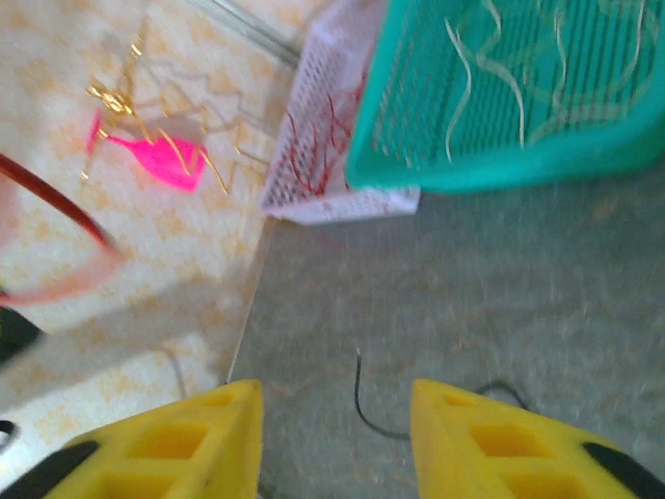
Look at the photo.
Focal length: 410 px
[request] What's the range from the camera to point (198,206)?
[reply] 748 millimeters.
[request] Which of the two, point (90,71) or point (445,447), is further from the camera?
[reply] Point (90,71).
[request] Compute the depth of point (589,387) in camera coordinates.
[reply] 269 millimeters.
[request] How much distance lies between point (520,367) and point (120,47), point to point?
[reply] 744 millimeters.
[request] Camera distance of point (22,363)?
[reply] 607 millimeters.
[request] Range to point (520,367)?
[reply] 310 millimeters.
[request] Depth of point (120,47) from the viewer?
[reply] 665 millimeters.
